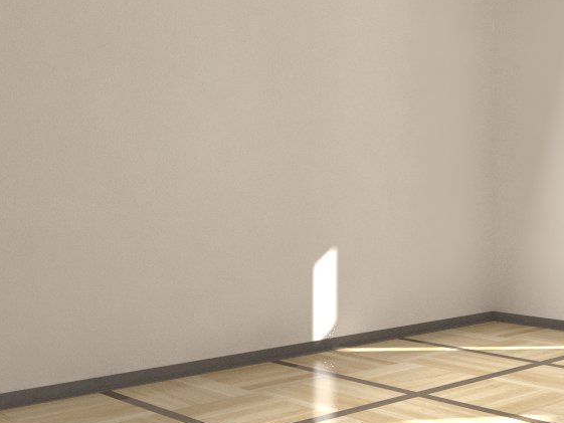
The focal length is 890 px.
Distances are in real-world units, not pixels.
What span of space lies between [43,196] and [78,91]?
487mm

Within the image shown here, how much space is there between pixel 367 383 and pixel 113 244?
1336 millimetres

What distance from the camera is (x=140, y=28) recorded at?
13.5ft

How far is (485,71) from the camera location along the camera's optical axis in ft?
19.4

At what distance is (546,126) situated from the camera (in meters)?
5.69

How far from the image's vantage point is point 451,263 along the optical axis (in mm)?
5727

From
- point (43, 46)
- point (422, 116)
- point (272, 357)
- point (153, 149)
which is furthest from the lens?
point (422, 116)

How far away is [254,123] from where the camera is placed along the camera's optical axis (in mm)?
4596

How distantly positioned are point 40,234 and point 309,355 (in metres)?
1.69

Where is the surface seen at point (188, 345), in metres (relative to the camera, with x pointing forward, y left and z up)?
(4.36, 0.45, -0.65)

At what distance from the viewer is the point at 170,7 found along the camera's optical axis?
423cm

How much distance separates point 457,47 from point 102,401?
10.7 ft

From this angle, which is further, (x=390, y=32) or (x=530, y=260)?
(x=530, y=260)

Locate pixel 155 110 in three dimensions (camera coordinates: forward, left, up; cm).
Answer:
(419, 60, 48)

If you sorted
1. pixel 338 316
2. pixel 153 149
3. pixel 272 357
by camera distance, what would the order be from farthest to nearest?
pixel 338 316
pixel 272 357
pixel 153 149

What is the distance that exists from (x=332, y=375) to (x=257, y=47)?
170 centimetres

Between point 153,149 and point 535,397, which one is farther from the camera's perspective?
point 153,149

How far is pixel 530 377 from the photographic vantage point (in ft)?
14.1

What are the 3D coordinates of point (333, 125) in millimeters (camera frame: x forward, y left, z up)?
(4976, -288, 485)

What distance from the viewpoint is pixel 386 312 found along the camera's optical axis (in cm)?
532

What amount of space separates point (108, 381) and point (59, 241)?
0.68 m

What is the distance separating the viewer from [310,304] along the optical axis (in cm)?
490

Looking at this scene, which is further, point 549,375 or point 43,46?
point 549,375
